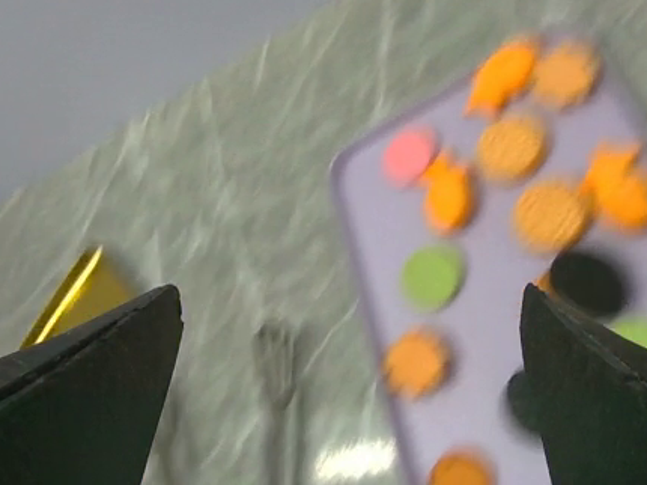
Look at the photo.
- Okay, the surface at x=617, y=146 versus the surface at x=580, y=371: which one's closer to the camera? Return JSON.
- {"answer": "surface at x=580, y=371"}
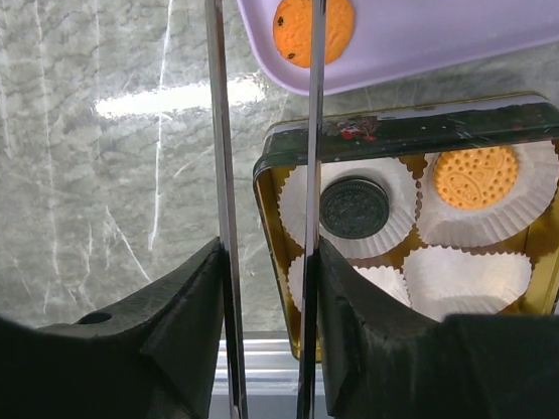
- Okay, the surface at x=99, y=189 versus the surface at x=101, y=94: which one's closer to the camera? Return JSON.
- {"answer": "surface at x=101, y=94"}
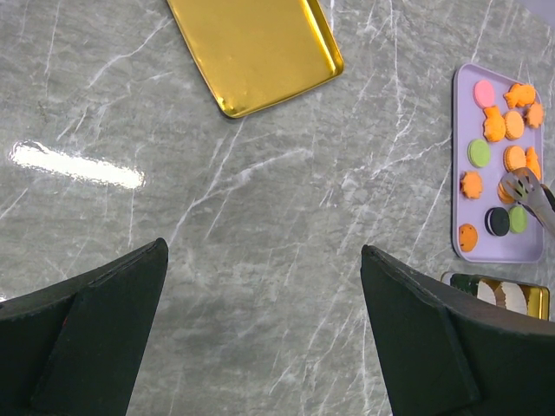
- Okay, the surface at x=380, y=243 versus the surface at x=142, y=69: which one's closer to the camera? Return JSON.
- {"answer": "surface at x=142, y=69"}
